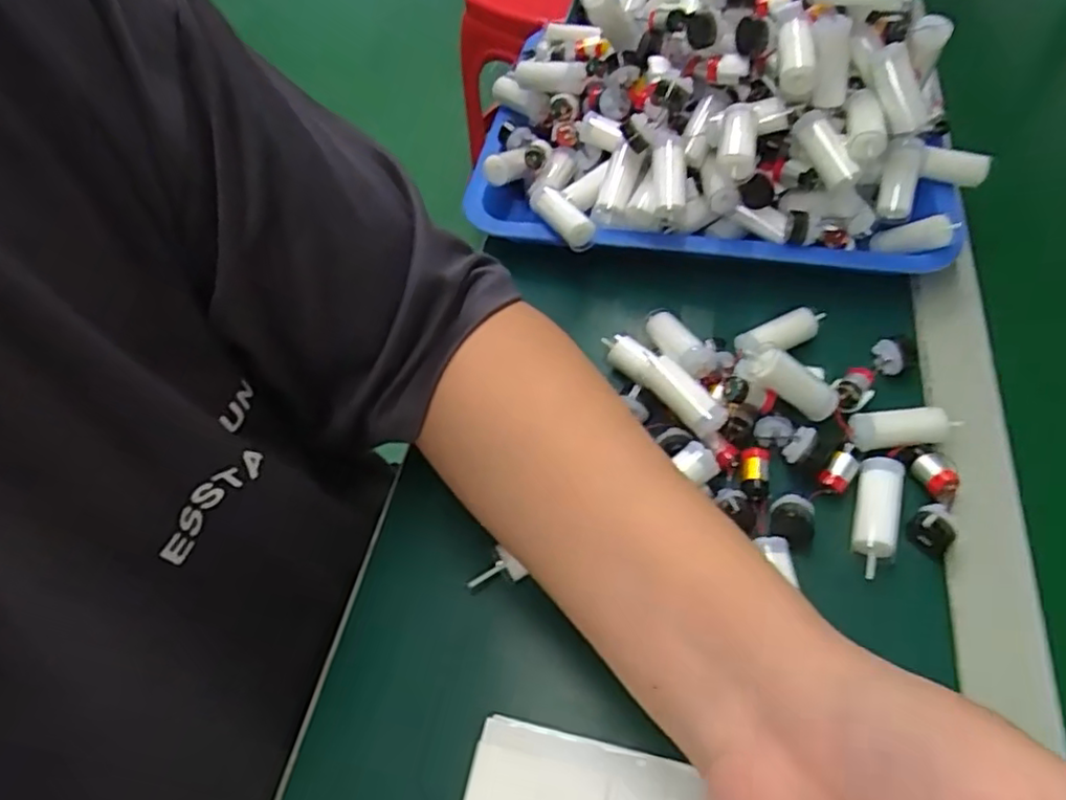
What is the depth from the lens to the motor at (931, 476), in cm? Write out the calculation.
Opposite edges: (917, 455), (954, 495)
Physical span parallel to the image plane ≈ 2.8 cm
Span in pixels = sqrt((954 - 917)^2 + (495 - 455)^2) = 54 px
Focal length ≈ 680 px
Depth = focal length * physical span / span in pixels = 680 * 2.8 / 54 = 35.3 cm
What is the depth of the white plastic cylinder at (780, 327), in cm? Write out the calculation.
Opposite edges: (739, 353), (824, 313)
Physical span parallel to the image plane ≈ 5.7 cm
Span in pixels = sqrt((824 - 739)^2 + (353 - 313)^2) = 94 px
Depth = focal length * physical span / span in pixels = 680 * 5.7 / 94 = 41.2 cm
